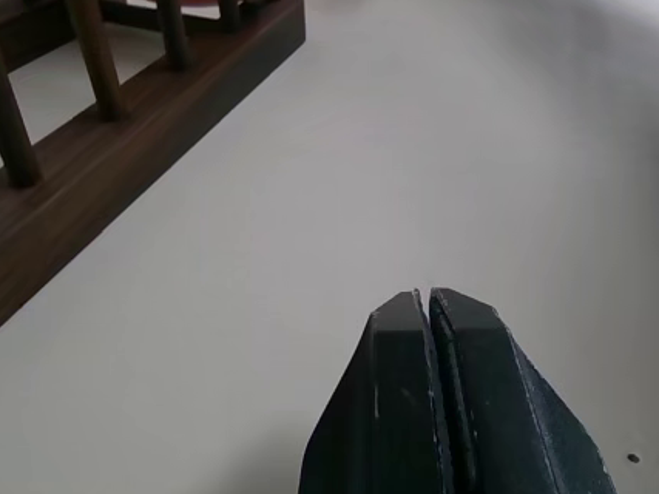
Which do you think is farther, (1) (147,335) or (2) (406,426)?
(1) (147,335)

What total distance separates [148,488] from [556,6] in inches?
12.01

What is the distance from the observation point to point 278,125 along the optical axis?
227 mm

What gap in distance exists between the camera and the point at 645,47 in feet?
0.908

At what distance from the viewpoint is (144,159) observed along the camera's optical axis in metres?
0.194

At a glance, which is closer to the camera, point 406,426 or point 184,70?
point 406,426

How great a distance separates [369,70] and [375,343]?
0.671 feet

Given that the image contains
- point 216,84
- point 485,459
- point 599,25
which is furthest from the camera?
point 599,25

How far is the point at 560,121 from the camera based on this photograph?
0.741 feet

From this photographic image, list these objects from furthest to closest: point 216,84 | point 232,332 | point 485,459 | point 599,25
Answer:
point 599,25, point 216,84, point 232,332, point 485,459

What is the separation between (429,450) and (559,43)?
0.266m

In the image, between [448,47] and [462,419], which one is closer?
[462,419]

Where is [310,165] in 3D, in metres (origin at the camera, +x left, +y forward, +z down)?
(0.006, 0.206, -0.027)

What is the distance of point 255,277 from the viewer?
0.165 m

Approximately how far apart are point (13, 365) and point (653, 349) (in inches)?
5.94

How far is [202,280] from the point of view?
0.165 meters

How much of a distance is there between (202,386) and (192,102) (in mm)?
113

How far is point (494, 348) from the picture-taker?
74 mm

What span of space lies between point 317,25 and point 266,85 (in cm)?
6.6

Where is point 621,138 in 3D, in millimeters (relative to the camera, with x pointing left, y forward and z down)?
(-107, 217, -40)

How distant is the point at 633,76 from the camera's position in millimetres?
255

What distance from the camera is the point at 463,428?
0.063m

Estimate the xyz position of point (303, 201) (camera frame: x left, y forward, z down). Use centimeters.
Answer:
(0.8, 19.1, -1.4)
